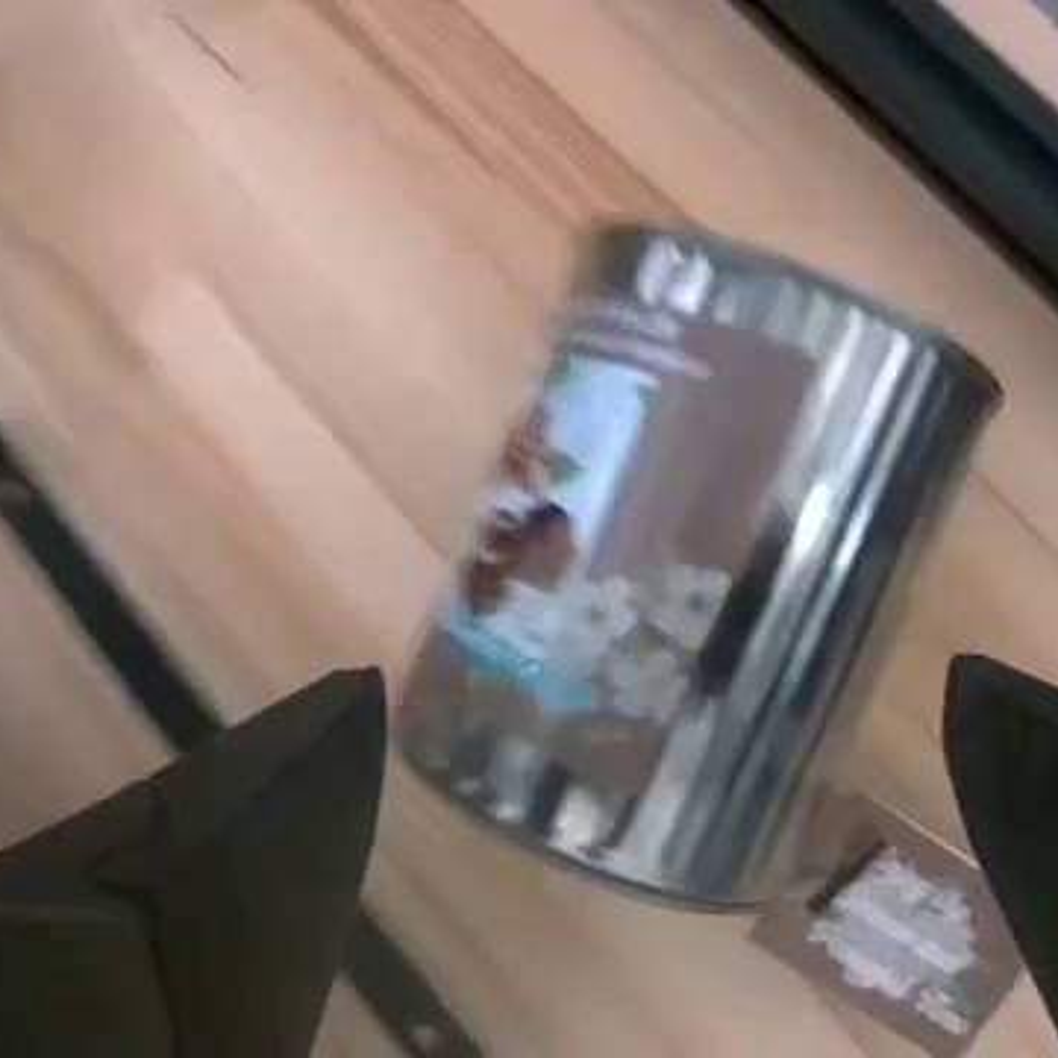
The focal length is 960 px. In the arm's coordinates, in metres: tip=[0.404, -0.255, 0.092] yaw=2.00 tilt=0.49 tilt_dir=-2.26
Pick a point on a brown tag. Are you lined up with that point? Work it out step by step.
Brown tag: pixel (900, 941)
Where the gripper would land: (684, 689)
Error right in the image ≈ 0.033 m
Error up in the image ≈ -0.058 m
Image right, in the arm's axes = (cos(yaw), sin(yaw)) = (cos(2.00), sin(2.00)) = (-0.416, 0.909)
Image up, in the arm's axes = (-sin(yaw), cos(yaw)) = (-0.909, -0.416)
Move = error right · image right + error up · image up = 0.033 · (-0.416, 0.909) + (-0.058) · (-0.909, -0.416) = (0.039, 0.054) m
New position = tip + move = (0.404, -0.255) + (0.039, 0.054) = (0.443, -0.201) m
Length of the move = √(0.039² + 0.054²) = 0.067 m
Lined up (within 0.02 m)? 0.067 ≥ 0.02, so no
